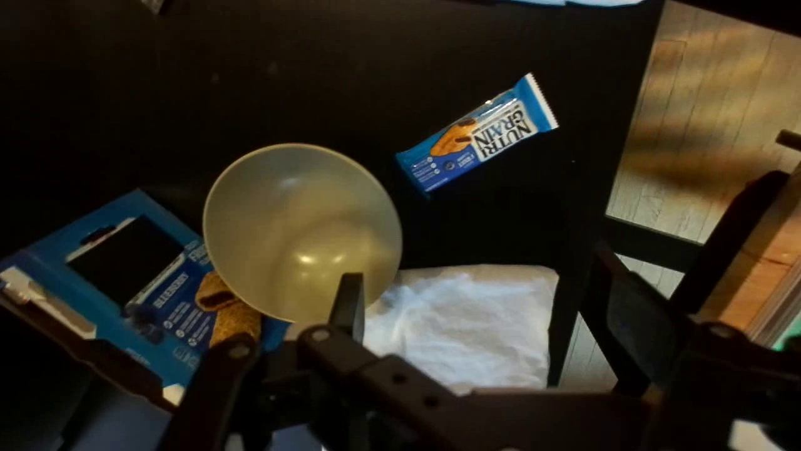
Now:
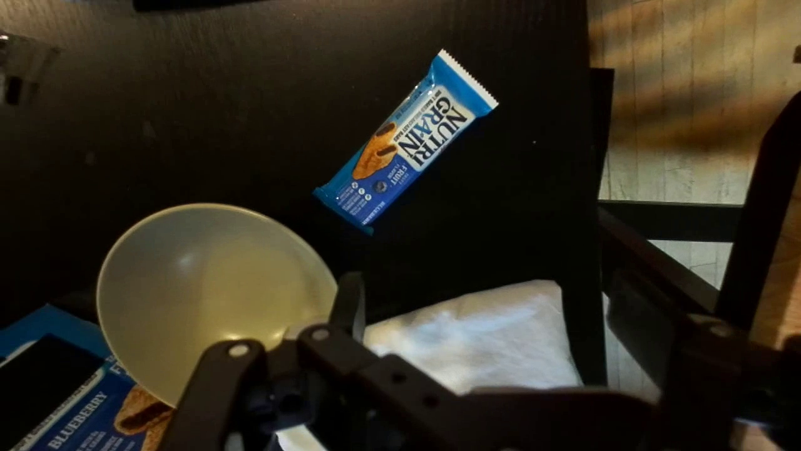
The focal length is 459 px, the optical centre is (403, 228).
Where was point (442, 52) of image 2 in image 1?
[528, 75]
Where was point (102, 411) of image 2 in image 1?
[186, 287]
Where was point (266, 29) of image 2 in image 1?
[395, 15]
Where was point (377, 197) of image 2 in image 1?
[443, 173]
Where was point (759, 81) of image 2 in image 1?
[741, 139]
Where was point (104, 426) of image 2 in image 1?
[189, 299]
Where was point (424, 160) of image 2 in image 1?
[489, 154]
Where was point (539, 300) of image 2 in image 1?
[540, 282]
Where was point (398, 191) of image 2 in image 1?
[461, 172]
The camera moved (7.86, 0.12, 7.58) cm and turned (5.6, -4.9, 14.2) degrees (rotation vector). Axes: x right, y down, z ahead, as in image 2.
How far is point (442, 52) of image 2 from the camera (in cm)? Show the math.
In image 1: (528, 75)
Lens distortion: small
Without the rotation = (528, 75) rotated by (-5.6, 4.9, -14.2) degrees = (530, 90)
Shift in x = 530 - 442 = 88 px
Pixels from centre = 530 - 403 = 127 px
Depth = (focal length * move right - pixels from centre * move ahead) / shift = (459 * 7.86 - 127 * 7.58) / 88 = (3607.74 - 962.66) / 88 = 2645.08 / 88 = 30.1 cm
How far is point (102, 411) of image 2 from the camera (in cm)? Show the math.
In image 1: (186, 287)
Lens distortion: small
Without the rotation = (186, 287) rotated by (-5.6, 4.9, -14.2) degrees = (254, 377)
Shift in x = 254 - 102 = 152 px
Pixels from centre = 254 - 403 = -149 px
Depth = (focal length * move right - pixels from centre * move ahead) / shift = (459 * 7.86 - (-149) * 7.58) / 152 = (3607.74 - (-1129.42)) / 152 = 4737.16 / 152 = 31.2 cm
